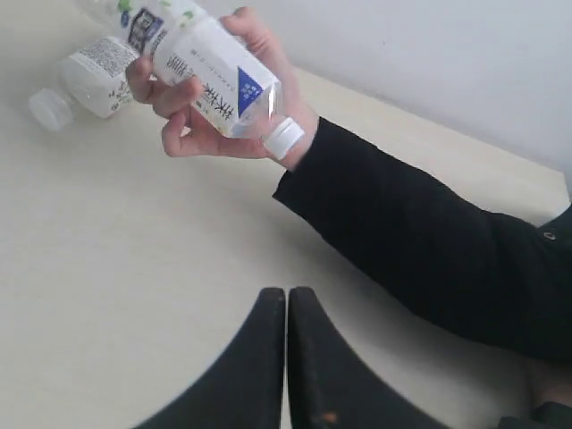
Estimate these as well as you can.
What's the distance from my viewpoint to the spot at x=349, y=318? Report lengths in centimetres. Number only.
45.9

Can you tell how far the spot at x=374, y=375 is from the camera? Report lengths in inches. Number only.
3.0

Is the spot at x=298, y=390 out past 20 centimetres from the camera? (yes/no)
no

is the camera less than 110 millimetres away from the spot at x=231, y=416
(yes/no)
yes

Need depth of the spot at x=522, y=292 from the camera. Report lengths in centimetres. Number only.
38.5

